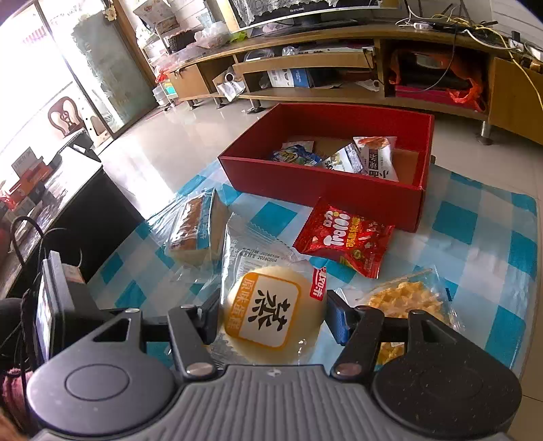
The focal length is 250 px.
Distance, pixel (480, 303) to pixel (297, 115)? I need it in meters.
Just about 0.419 m.
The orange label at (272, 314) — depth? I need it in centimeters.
Somewhere near 11.1 cm.
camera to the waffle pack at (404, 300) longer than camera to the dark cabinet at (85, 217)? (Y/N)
N.
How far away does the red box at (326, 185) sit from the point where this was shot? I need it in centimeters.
Roughly 28.7 cm.
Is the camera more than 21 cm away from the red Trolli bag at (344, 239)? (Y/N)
Y.
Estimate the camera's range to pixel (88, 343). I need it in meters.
The camera is 0.055 m from pixel (88, 343).
